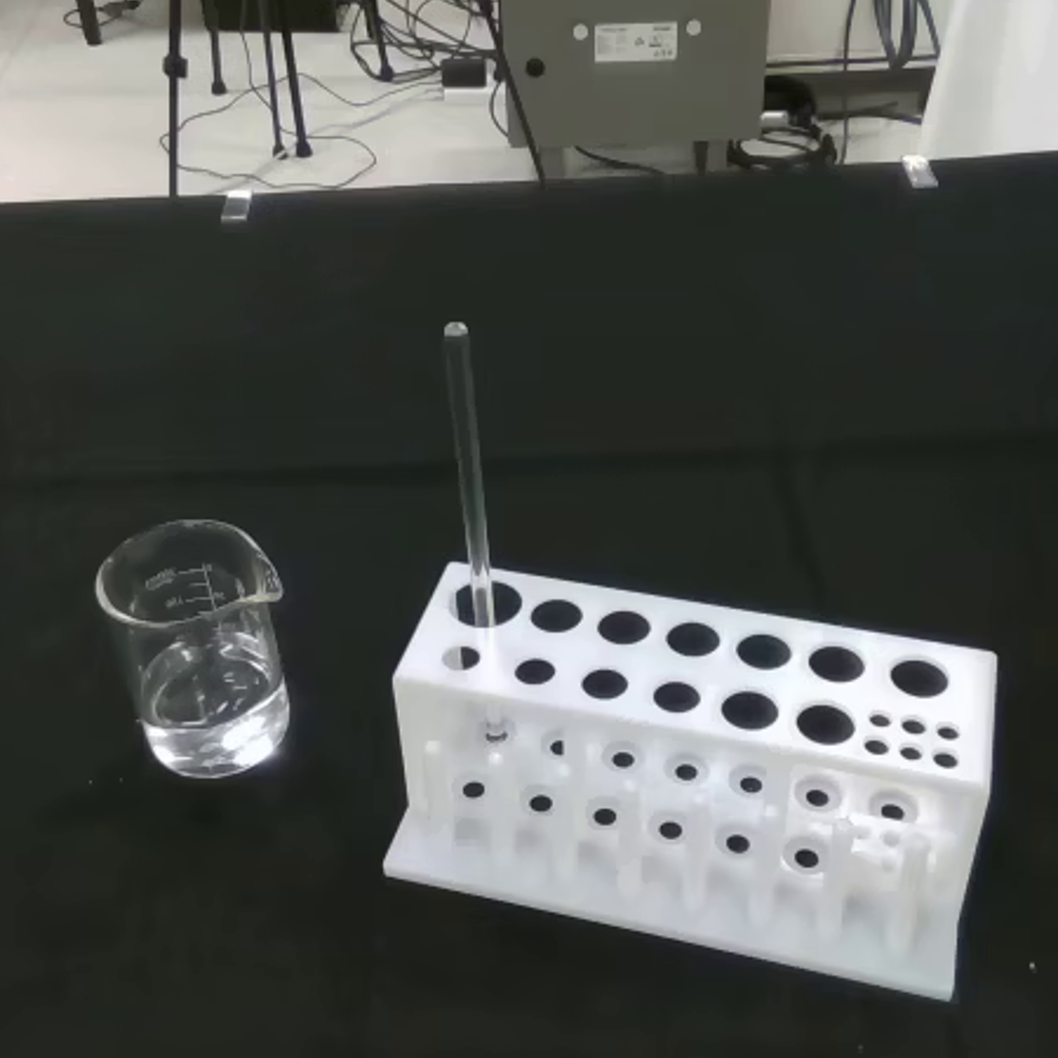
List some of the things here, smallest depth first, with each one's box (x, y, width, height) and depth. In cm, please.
glass stirring rod: [444, 322, 61, 421], 46.3 cm
white test tube rack: [386, 564, 611, 435], 55.0 cm
glass beaker: [96, 520, 193, 258], 64.7 cm

